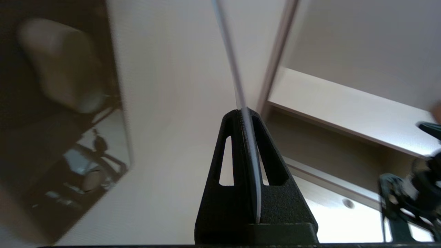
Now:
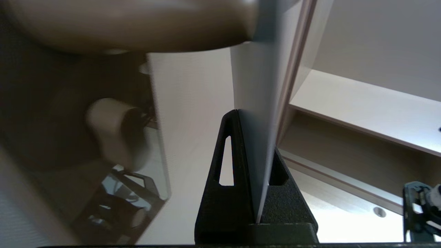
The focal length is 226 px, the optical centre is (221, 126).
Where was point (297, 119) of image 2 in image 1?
[273, 116]
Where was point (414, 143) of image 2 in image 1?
[380, 139]
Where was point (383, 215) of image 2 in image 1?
[352, 206]
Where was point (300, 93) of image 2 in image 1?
[280, 90]
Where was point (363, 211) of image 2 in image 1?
[334, 203]
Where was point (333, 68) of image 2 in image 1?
[307, 68]
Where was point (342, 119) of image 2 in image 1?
[317, 117]
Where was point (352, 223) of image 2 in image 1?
[325, 215]
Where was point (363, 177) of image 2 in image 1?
[334, 172]
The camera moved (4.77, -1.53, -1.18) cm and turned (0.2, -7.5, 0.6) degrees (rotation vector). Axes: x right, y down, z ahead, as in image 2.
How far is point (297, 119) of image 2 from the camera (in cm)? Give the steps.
Same point in image 1: (273, 116)
Lens distortion: small
With the camera's turn undone = (273, 116) rotated by (-0.2, 7.5, -0.6) degrees = (305, 116)
Disparity in x = 305 - 297 = 8 px, too small to triangulate
Estimated depth ≈ 149.4 cm
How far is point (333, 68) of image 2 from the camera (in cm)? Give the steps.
Same point in image 1: (307, 68)
Lens distortion: small
With the camera's turn undone = (307, 68) rotated by (-0.2, 7.5, -0.6) degrees = (342, 64)
Disparity in x = 342 - 333 = 9 px, too small to triangulate
Estimated depth ≈ 131.0 cm
